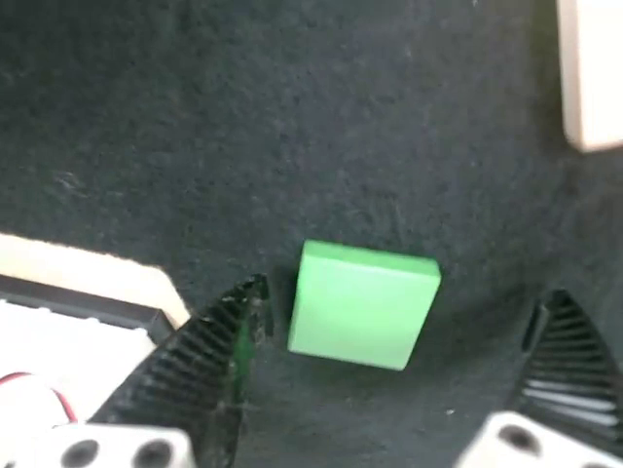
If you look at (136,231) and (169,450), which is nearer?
(169,450)

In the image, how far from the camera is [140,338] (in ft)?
0.453

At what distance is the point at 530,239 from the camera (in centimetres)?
11.4

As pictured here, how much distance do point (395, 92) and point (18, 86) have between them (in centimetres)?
8.9

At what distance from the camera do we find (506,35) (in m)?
0.090

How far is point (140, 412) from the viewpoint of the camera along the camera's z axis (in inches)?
3.20

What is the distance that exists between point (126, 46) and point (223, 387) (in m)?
0.076

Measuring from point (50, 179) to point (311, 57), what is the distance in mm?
76

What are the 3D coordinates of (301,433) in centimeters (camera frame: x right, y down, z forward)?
(-0.2, 7.6, 16.4)

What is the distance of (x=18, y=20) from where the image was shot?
9.8 centimetres

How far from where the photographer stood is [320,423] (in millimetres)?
161

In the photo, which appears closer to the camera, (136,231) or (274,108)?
(274,108)

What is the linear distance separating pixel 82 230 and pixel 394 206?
8.7 cm

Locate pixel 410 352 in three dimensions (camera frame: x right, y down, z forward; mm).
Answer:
(29, 35, 125)

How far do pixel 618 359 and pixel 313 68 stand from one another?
0.123 meters

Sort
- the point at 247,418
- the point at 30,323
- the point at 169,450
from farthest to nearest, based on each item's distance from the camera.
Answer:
the point at 247,418
the point at 30,323
the point at 169,450

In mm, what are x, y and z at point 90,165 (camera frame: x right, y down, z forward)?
(-56, -16, 114)

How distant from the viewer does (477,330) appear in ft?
0.434

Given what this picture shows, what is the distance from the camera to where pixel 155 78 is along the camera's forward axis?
10.1cm

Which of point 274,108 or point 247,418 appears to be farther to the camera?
point 247,418

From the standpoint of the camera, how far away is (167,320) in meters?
0.143

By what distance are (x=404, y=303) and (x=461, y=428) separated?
68 mm

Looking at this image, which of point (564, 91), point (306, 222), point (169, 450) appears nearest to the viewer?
point (169, 450)
